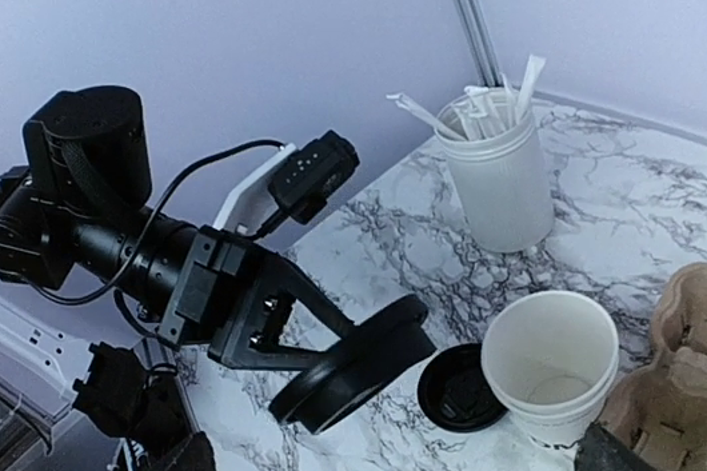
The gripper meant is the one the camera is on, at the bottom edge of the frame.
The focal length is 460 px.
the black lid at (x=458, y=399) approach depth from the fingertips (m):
0.226
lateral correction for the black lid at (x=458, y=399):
right
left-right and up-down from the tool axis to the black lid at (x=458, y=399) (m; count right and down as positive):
(0.060, 0.225)
